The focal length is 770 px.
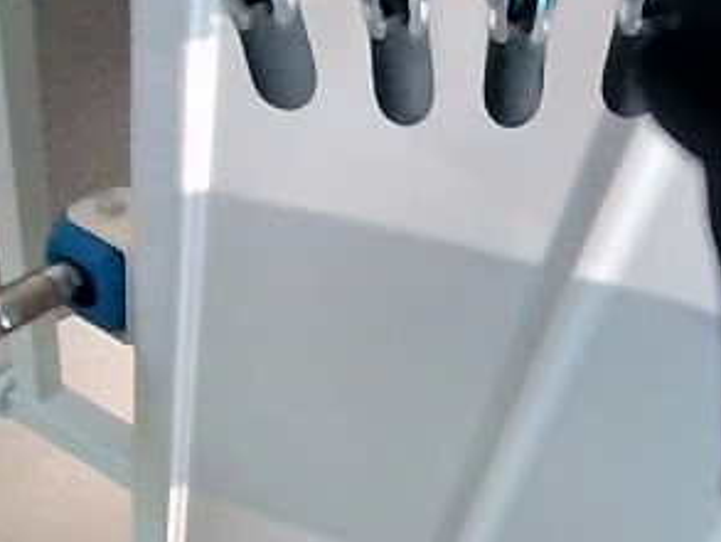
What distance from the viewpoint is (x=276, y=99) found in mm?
184

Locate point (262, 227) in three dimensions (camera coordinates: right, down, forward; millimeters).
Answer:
(-30, -13, 260)

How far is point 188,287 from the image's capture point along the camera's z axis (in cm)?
28.7

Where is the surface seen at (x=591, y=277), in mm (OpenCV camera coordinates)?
(62, 1, 201)

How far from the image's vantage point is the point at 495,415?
235 millimetres

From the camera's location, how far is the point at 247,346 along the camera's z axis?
284 mm

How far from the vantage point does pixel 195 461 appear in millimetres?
327

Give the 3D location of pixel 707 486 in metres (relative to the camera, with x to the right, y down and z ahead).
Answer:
(0.100, 0.061, 0.205)

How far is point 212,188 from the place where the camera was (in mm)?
265

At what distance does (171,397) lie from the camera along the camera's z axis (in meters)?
0.31

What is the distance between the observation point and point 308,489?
0.971ft

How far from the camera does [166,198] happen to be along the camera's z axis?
0.28 metres
